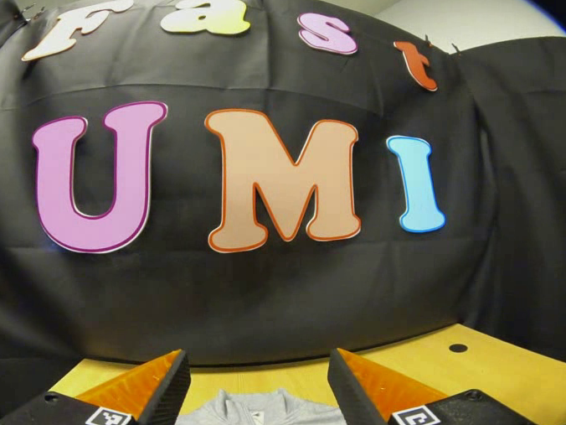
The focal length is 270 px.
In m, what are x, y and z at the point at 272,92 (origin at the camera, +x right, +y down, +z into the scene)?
(-0.017, -0.303, 0.542)

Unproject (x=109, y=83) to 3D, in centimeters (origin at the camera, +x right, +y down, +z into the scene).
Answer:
(-36.4, -33.4, 43.0)

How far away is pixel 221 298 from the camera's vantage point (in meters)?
0.506

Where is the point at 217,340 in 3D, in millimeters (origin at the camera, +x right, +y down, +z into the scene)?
(-138, 312, 502)

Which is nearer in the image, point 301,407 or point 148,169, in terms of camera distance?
point 301,407

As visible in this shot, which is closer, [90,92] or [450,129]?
[90,92]

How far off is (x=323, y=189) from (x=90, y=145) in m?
0.494

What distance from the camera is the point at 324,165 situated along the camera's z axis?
55.5 cm

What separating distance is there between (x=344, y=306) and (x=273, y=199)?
306 millimetres

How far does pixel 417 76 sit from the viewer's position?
0.684 meters

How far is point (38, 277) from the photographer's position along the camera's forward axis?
376mm

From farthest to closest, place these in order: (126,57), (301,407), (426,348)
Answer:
(426,348)
(126,57)
(301,407)

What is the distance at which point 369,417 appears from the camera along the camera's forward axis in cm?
6.4

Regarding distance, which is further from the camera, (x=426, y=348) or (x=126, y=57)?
(x=426, y=348)

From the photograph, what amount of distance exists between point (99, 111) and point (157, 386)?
576 millimetres

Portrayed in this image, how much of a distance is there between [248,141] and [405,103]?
48.3 cm

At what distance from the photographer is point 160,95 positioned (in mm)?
469

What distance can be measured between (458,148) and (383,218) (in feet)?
1.318

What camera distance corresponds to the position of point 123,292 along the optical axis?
44.3 centimetres

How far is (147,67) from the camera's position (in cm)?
45.8

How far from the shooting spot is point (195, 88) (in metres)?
0.492

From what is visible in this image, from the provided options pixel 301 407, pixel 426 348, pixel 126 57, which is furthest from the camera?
pixel 426 348

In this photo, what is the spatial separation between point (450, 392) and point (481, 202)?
2.035ft
